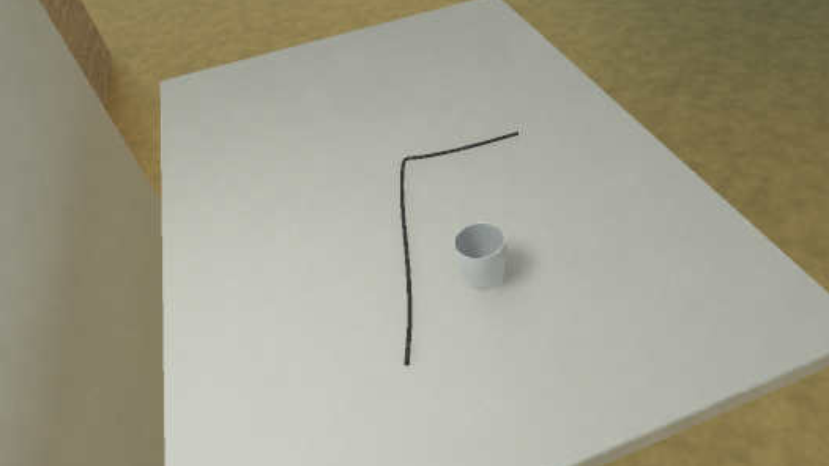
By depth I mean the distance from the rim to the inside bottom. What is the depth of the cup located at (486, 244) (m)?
0.05 meters
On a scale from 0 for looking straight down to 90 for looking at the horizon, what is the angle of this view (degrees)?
48°
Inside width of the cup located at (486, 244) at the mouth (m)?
0.06 meters
